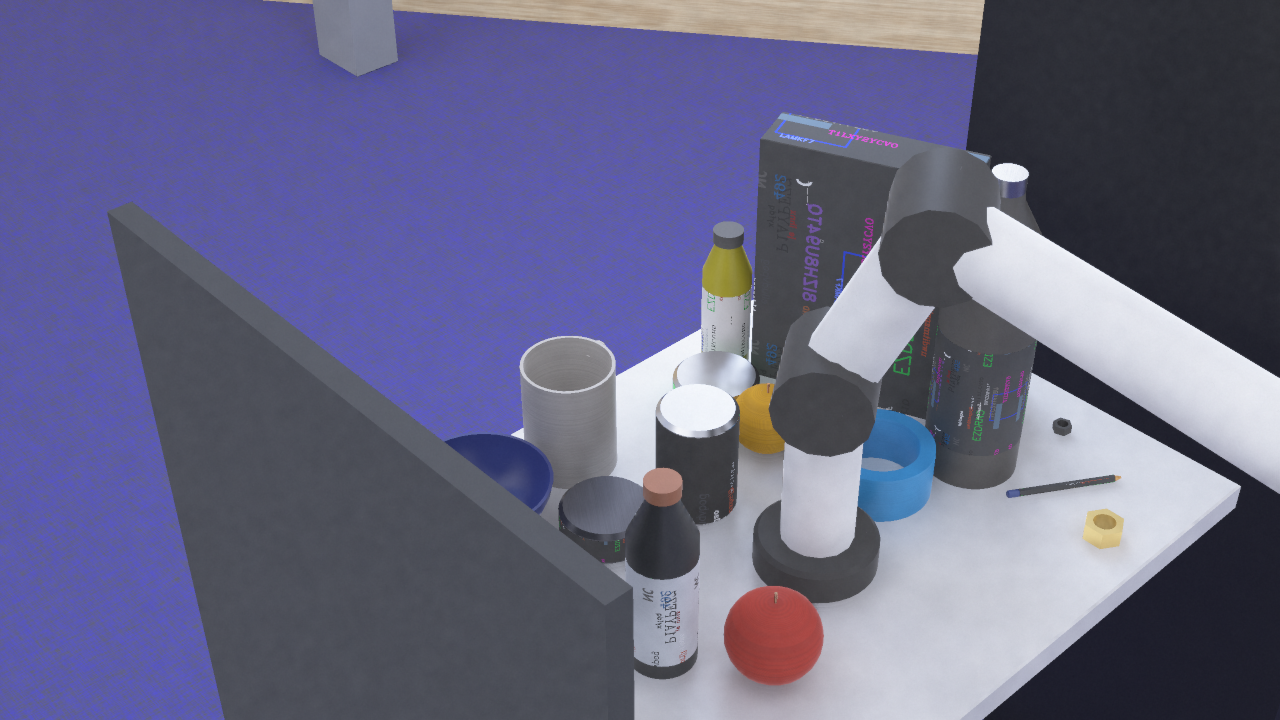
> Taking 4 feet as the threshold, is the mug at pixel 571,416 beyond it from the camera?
Yep
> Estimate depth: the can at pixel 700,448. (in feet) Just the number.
4.7
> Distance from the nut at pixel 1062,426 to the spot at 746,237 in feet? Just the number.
6.1
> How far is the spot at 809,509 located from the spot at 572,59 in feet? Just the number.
9.4
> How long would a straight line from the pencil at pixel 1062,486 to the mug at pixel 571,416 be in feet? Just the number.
1.5
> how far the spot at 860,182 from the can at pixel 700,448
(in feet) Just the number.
0.9
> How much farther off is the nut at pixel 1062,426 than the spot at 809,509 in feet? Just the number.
0.7
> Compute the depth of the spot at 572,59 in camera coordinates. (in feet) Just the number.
13.4
